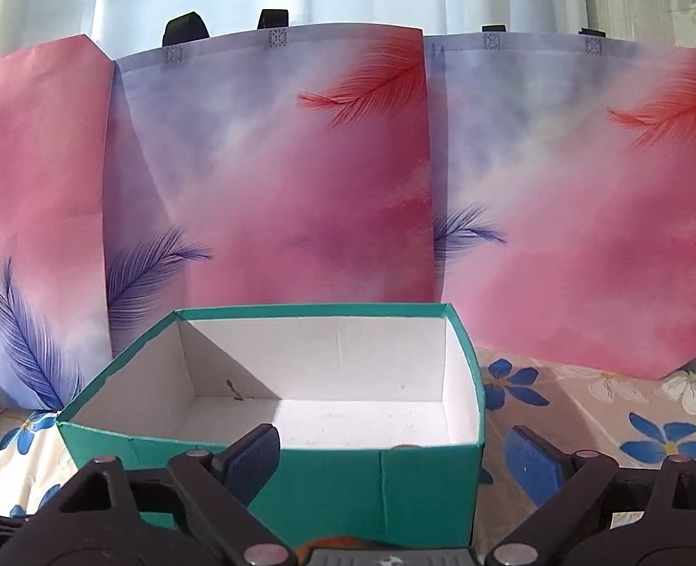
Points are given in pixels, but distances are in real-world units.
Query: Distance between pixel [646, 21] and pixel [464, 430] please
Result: Looks like 54.2 cm.
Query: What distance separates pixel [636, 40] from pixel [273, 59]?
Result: Around 40.7 cm.
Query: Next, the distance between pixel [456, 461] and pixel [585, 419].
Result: ~24.3 cm
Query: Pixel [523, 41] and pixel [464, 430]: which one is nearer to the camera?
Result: Closer: pixel [464, 430]
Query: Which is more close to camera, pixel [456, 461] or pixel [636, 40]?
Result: Pixel [456, 461] is closest.
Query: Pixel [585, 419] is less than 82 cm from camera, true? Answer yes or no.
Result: Yes.
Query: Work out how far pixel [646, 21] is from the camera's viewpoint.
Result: Approximately 36.1 cm.
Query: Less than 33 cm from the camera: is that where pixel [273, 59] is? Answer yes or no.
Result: No.
